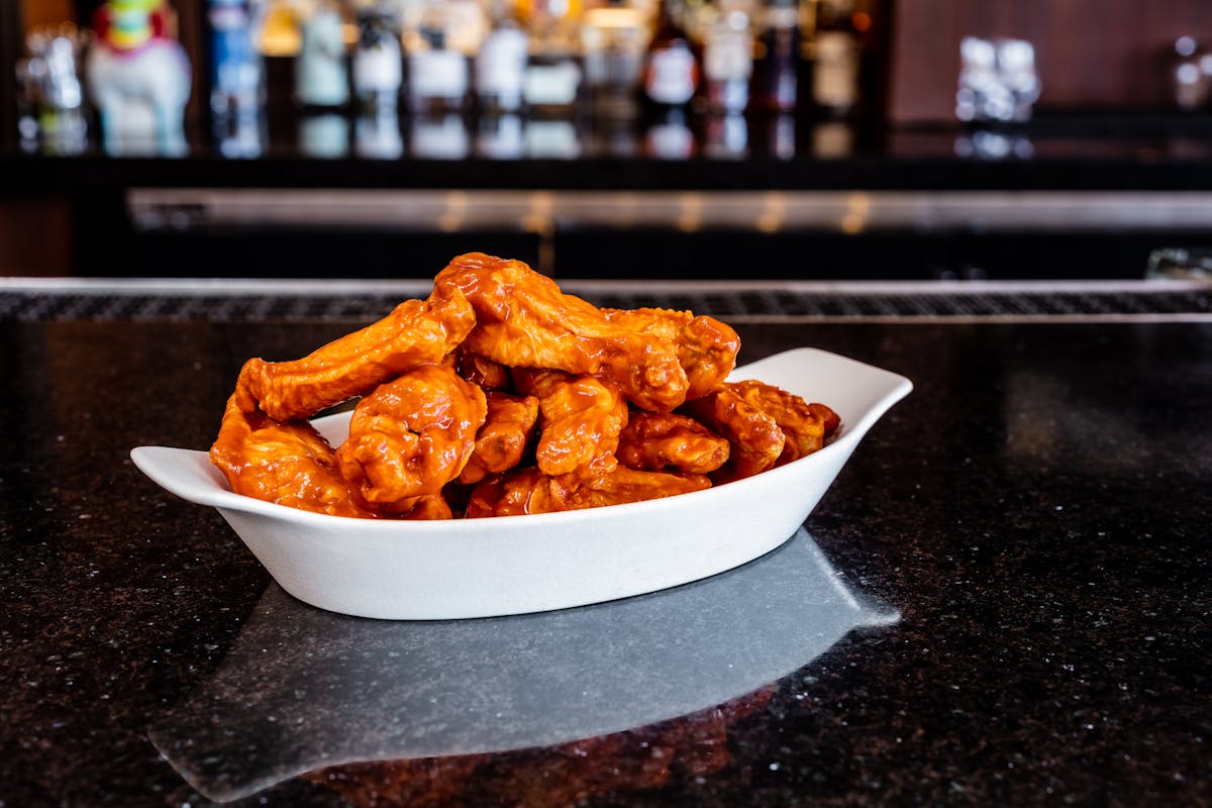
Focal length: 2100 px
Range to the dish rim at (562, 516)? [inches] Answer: roughly 28.0 inches
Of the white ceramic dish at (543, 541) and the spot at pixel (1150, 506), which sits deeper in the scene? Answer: the spot at pixel (1150, 506)
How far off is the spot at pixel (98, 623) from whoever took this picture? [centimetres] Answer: roughly 75.3 centimetres
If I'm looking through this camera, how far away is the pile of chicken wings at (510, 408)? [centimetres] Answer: roughly 75.1 centimetres
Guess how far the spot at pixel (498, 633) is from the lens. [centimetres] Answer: roughly 73.8 centimetres
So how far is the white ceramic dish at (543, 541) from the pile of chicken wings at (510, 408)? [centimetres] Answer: roughly 5.6 centimetres
